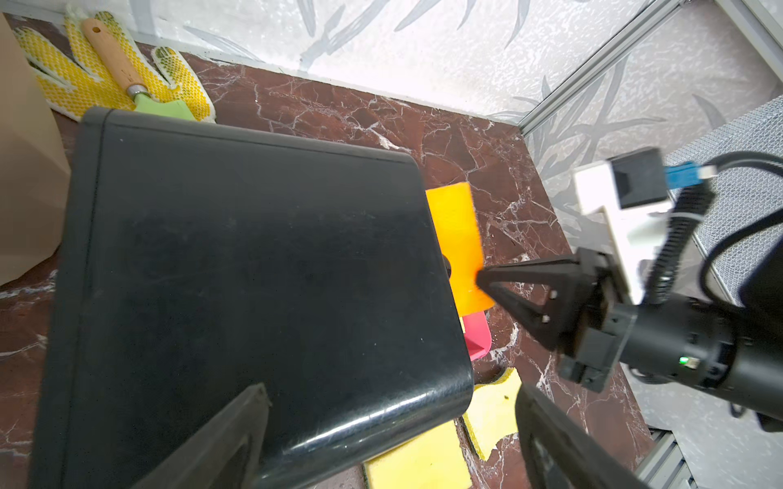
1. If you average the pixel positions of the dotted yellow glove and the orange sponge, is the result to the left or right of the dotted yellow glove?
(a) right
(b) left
(a) right
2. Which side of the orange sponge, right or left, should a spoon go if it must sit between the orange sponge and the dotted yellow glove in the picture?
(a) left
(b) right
(a) left
